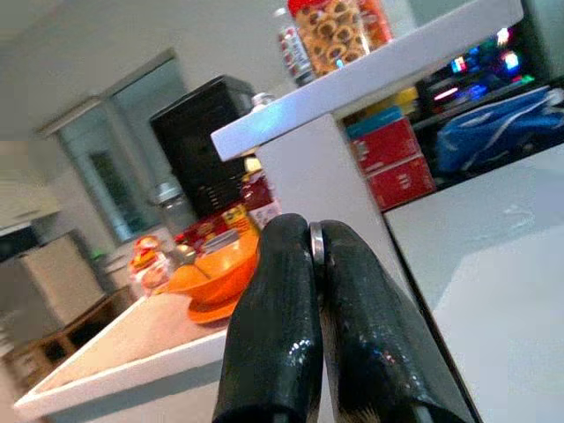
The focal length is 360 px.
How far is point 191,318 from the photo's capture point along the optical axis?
565 millimetres

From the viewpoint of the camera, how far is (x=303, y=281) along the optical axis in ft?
0.22

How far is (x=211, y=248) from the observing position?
2.445 ft

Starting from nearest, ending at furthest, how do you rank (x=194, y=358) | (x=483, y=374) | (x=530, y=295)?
(x=483, y=374), (x=530, y=295), (x=194, y=358)

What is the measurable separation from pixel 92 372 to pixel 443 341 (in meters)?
0.52

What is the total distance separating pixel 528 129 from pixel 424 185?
0.938 ft

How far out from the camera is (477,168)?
0.92 metres

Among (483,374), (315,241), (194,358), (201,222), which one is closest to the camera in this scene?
(315,241)

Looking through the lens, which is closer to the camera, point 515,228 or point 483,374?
point 483,374

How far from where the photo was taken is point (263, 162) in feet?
1.31

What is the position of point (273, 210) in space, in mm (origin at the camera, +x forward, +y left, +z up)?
(792, 17, -6)

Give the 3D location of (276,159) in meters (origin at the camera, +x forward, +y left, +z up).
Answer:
(0.395, 0.006, 0.053)

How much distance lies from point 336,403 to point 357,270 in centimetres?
2.4

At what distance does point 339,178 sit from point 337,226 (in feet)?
0.99

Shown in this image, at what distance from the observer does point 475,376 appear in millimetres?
320

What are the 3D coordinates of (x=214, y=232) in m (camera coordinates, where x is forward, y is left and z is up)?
(0.857, 0.160, -0.059)

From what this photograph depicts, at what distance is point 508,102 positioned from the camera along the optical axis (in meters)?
0.90

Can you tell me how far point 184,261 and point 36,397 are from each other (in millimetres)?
429

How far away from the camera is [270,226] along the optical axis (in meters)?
0.09

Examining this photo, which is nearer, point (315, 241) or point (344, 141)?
point (315, 241)

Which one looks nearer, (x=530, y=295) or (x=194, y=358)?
(x=530, y=295)

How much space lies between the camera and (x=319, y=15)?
1.756 feet

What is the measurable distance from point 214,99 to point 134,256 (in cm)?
47.2
